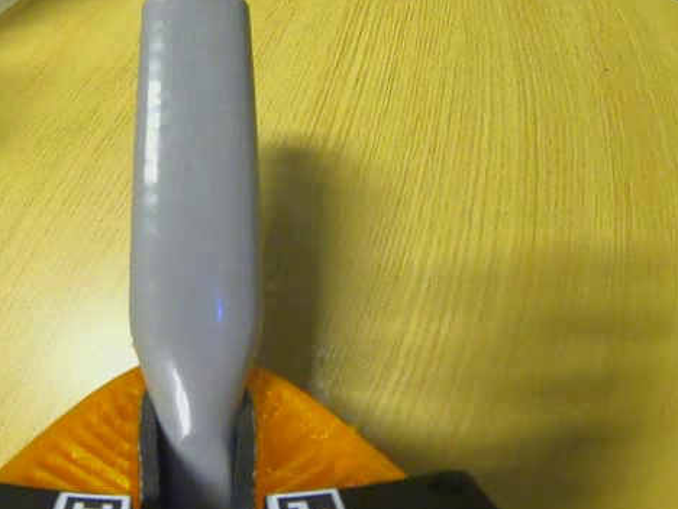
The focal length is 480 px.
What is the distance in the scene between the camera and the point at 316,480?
94 mm

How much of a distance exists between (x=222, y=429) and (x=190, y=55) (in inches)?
4.23

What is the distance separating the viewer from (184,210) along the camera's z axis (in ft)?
0.349

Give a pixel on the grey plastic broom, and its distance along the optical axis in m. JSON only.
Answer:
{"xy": [197, 186], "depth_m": 0.108}

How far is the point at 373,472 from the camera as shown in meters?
0.098

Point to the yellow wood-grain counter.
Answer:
[426, 129]

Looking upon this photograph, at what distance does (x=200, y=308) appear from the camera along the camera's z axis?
106 millimetres

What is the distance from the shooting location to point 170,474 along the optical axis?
0.332 ft

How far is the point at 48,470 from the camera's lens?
78 millimetres

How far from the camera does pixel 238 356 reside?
109mm

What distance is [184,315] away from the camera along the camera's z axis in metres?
0.105

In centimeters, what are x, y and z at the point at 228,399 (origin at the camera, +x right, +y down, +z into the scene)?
(-2.4, 3.9, 10.7)

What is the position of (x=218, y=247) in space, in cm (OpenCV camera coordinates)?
(-2.8, -0.2, 10.8)
